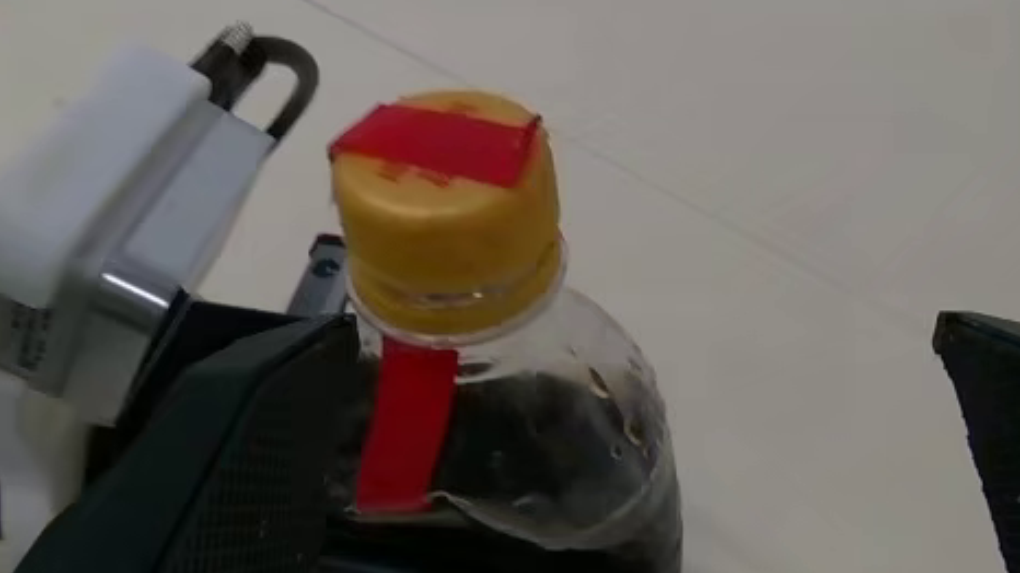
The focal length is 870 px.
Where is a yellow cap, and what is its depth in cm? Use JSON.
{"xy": [451, 256], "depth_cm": 10.4}
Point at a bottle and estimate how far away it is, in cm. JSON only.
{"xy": [436, 197], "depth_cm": 10.2}
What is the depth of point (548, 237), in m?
0.112
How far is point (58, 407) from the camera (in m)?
0.130
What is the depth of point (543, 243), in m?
0.111
